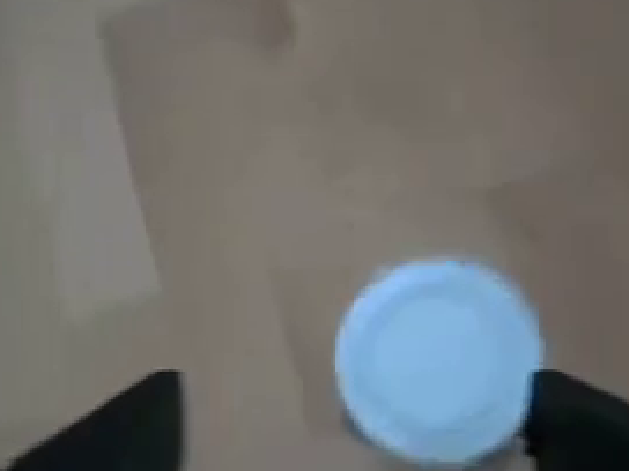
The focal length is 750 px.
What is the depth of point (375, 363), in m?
0.167
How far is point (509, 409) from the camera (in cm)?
15.8
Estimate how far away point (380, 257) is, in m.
0.284
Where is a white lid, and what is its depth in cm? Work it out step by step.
Position in the image: (435, 338)
Edges: (336, 362), (542, 362)
Size in pixels = 542 - 336 = 206 px
Real size: about 4.4 cm
Distance from the camera = focal length * real size / size in pixels = 750 * 4.4 / 206 = 16.0 cm
